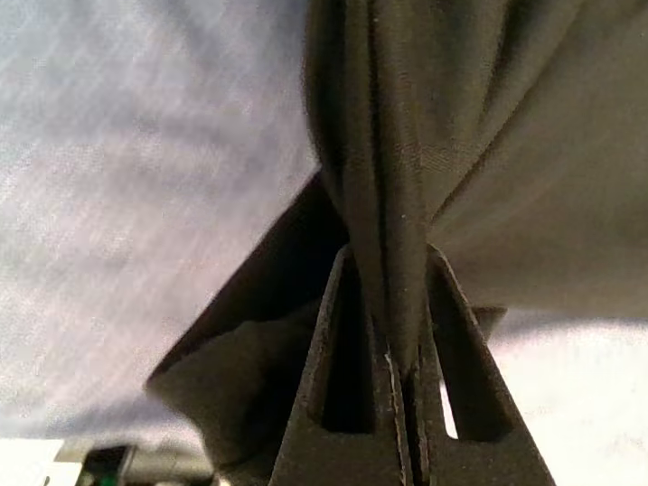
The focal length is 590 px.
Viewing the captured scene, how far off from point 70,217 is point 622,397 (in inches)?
11.75

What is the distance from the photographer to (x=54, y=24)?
0.510ft

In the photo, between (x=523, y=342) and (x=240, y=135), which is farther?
(x=523, y=342)

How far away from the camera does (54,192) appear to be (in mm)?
174

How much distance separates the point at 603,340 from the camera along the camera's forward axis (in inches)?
11.62

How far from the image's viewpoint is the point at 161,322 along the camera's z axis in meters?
0.20

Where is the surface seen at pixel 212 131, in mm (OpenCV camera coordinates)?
(-33, -33, 176)

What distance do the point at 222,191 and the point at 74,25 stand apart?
0.06 m

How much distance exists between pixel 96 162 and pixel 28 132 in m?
0.02

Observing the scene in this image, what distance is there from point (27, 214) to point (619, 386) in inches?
11.86

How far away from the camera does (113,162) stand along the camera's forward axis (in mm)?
174

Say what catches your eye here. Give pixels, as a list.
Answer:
- fabric [571,168]

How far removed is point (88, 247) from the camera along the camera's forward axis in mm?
183

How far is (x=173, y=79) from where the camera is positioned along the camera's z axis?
16.8 cm

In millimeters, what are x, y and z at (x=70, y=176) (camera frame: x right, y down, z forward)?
(-74, -19, 173)

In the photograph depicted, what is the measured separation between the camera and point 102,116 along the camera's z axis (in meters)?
0.17

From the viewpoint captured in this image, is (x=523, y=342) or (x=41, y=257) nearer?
(x=41, y=257)
